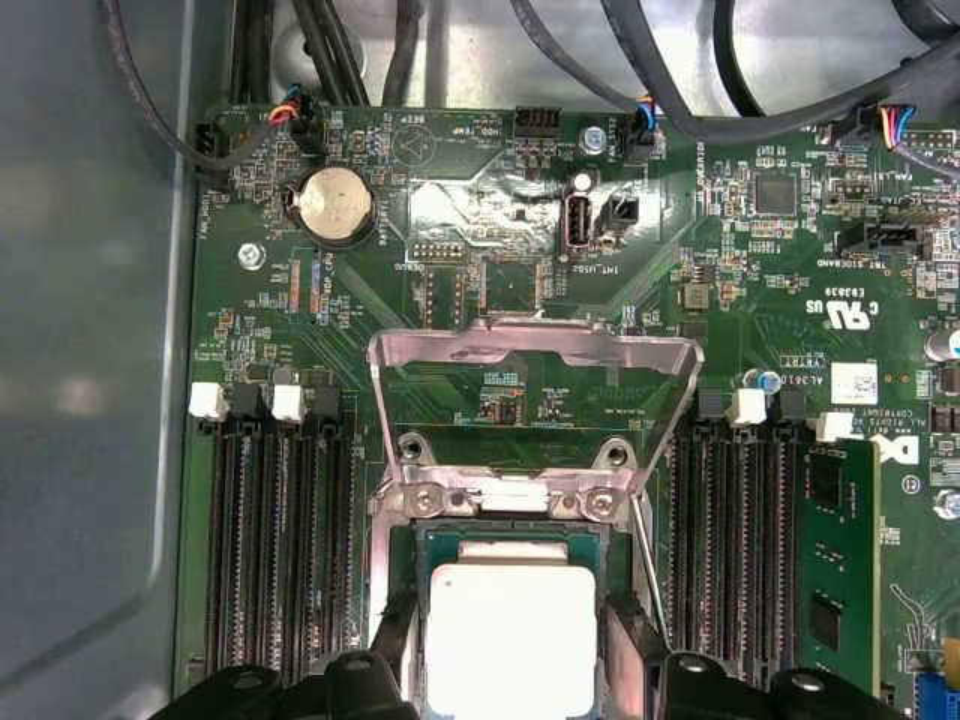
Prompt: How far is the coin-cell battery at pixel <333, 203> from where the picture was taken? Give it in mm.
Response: 160 millimeters

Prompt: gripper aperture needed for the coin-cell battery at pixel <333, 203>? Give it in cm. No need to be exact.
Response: 2 centimeters

